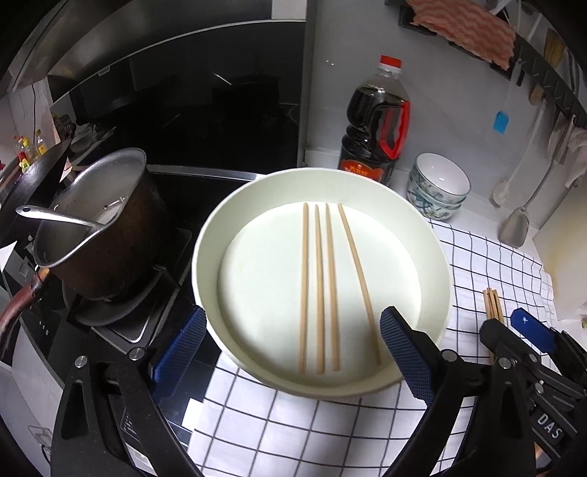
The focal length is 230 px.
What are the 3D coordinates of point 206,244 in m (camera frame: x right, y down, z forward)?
(-0.098, -0.001, 0.240)

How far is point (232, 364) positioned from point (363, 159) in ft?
1.09

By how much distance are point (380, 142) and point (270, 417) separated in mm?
388

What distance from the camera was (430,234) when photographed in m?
0.25

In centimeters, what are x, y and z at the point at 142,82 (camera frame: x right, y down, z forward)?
(-30.6, -32.9, 28.5)

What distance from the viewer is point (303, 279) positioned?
0.27 meters

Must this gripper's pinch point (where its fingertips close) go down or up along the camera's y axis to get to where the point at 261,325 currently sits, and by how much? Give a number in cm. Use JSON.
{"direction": "down", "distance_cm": 5.3}

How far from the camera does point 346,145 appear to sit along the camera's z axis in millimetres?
328

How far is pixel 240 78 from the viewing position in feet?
0.90

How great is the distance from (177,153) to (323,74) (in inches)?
13.43

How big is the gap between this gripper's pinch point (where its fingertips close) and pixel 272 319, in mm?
121

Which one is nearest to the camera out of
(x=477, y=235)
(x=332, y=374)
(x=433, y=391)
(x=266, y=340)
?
(x=433, y=391)

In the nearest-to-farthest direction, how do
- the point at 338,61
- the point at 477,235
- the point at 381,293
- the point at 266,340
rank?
the point at 266,340 < the point at 381,293 < the point at 338,61 < the point at 477,235

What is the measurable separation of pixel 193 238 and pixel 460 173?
1.601ft

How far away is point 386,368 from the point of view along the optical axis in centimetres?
20.3

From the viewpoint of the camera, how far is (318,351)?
218mm

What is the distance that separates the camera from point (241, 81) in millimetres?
277

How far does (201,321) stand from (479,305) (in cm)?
40.3

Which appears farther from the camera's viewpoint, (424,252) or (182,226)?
(182,226)

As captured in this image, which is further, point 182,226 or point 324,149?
point 324,149

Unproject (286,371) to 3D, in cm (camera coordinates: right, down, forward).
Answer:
(-0.7, 12.7, 20.4)

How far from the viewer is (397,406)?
0.20 m

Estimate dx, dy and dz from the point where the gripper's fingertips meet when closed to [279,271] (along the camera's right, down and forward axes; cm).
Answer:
(-1.8, -0.3, 14.5)

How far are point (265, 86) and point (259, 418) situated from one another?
43.6 cm

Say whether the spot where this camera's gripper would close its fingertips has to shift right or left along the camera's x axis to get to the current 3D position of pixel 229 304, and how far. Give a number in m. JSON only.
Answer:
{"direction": "left", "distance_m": 0.074}

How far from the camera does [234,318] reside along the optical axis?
0.24 metres

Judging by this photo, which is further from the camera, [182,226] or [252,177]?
[252,177]
